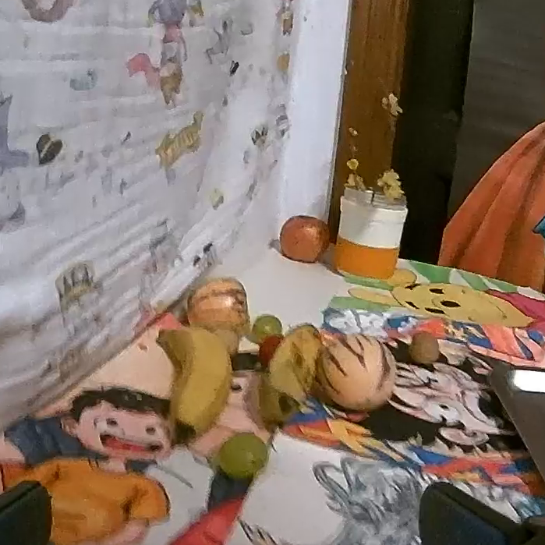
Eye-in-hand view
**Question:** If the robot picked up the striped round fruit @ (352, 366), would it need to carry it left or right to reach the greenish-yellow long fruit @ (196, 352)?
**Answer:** Left

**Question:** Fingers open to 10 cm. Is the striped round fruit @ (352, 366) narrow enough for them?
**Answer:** Yes

